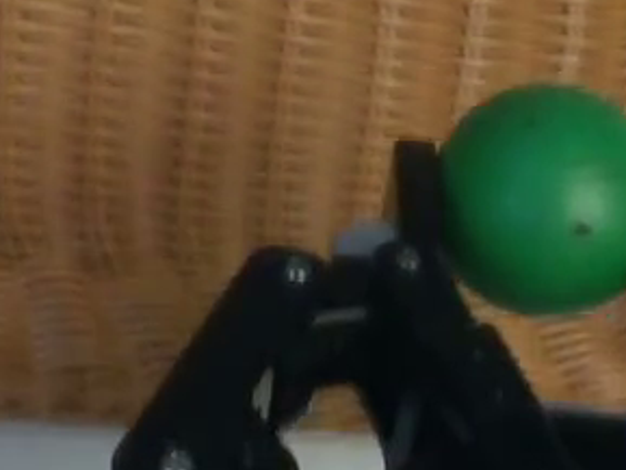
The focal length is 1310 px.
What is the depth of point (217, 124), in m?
0.373
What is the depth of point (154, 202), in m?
0.376
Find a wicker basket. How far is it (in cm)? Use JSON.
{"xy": [7, 102], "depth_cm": 36.1}
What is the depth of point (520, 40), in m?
0.381
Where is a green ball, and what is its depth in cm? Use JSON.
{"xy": [551, 176], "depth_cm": 20.4}
